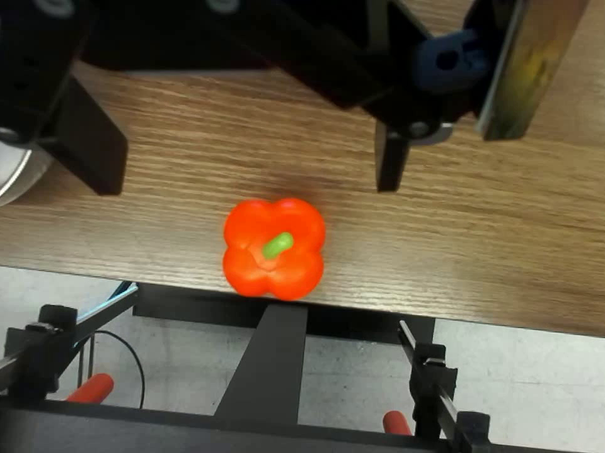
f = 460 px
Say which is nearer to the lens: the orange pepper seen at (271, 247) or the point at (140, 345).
The orange pepper seen at (271, 247)
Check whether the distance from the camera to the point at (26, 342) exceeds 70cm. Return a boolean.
False
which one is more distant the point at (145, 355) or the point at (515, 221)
The point at (145, 355)
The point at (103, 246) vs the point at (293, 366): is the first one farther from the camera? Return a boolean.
False
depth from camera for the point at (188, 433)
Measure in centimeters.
26.4cm
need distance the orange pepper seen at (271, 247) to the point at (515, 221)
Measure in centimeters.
15.2cm
